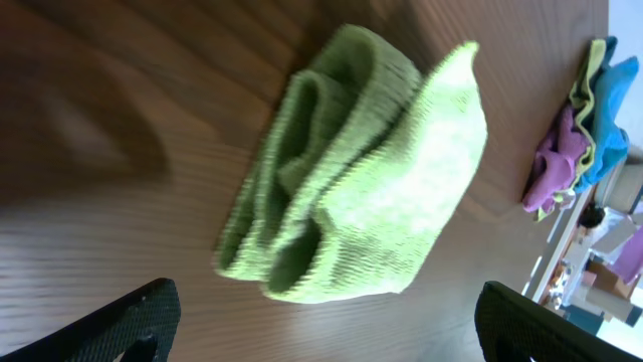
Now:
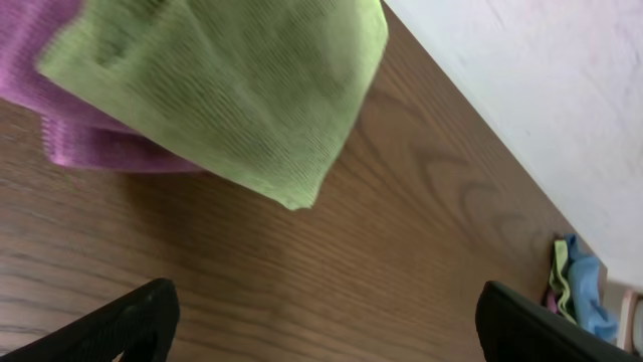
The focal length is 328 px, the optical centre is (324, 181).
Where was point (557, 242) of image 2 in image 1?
[595, 42]
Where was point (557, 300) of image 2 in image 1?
[575, 114]
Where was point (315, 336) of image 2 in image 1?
out of view
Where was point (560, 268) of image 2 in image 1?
[589, 76]
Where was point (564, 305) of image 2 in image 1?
[582, 119]
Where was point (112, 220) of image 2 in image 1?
out of view
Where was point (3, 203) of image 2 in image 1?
out of view
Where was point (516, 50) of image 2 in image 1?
out of view
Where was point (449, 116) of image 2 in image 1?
out of view
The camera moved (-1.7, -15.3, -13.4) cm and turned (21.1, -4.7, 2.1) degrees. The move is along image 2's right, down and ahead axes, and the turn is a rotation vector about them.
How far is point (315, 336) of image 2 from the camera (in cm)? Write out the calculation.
In image 1: out of view, so can't triangulate
Depth by eye ≈ 26.5 cm
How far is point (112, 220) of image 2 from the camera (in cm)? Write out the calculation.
In image 1: out of view, so can't triangulate
Depth by eye ≈ 17.4 cm
